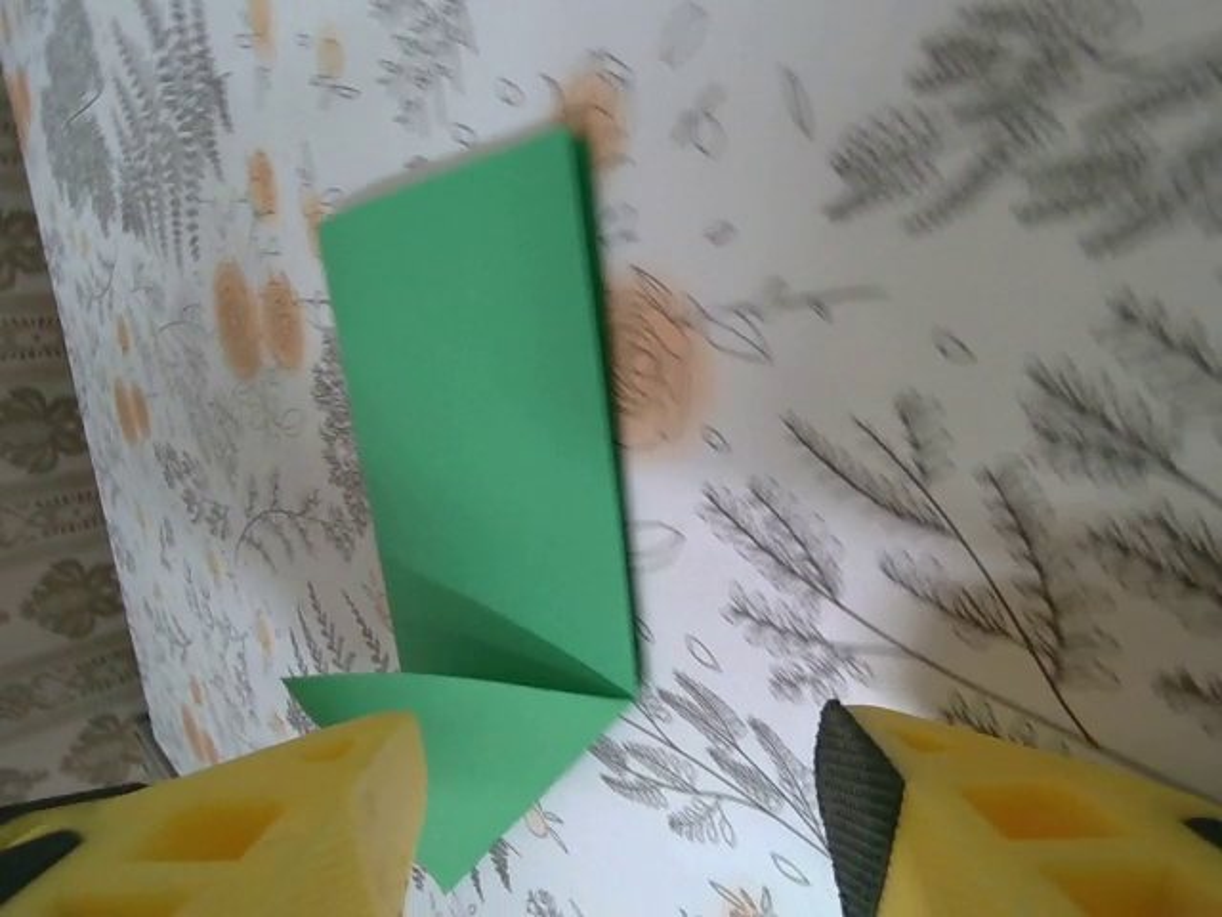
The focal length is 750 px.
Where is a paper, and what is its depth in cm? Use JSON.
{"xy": [487, 459], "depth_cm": 15.2}
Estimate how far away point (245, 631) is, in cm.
32.4
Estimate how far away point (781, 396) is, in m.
0.102
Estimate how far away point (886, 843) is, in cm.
7.8
